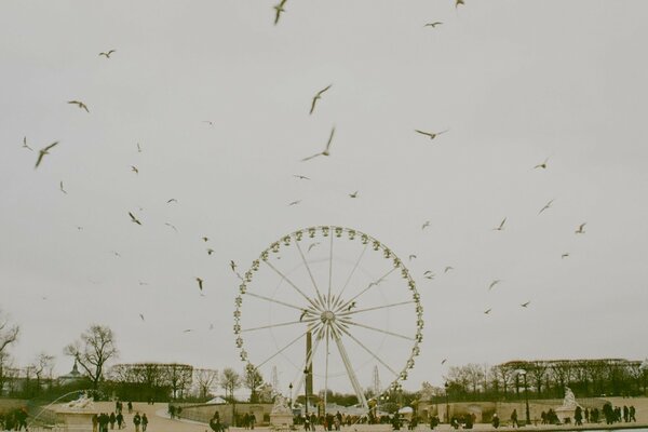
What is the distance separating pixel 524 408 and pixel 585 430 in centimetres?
2766

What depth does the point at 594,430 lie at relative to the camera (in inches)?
1316

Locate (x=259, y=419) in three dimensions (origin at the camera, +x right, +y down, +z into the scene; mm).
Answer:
(-5177, 16402, 57062)

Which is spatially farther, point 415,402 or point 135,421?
point 415,402

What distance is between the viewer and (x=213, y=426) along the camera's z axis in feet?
101

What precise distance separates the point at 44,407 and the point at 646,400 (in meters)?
50.4

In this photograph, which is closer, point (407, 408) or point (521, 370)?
point (521, 370)

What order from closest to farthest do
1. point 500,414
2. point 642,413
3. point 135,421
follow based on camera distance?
point 135,421
point 642,413
point 500,414

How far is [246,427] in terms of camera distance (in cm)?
4416

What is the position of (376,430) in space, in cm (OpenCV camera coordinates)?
(263, 1077, 3559)

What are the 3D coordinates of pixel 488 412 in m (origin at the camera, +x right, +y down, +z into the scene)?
(14.66, 17.45, 63.06)

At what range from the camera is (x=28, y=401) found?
4916cm

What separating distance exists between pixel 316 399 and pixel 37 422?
35781 mm

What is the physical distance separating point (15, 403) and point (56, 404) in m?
2.71

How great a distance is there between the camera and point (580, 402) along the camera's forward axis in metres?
57.9

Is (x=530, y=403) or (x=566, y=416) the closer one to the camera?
(x=566, y=416)

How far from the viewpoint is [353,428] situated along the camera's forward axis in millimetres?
40094

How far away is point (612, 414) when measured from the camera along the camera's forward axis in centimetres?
4278

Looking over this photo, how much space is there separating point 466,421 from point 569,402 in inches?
346

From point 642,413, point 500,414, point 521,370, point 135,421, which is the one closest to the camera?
point 135,421

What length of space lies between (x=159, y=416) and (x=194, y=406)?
518 cm

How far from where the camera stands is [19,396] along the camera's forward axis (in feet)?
248

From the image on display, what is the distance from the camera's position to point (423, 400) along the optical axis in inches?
3004
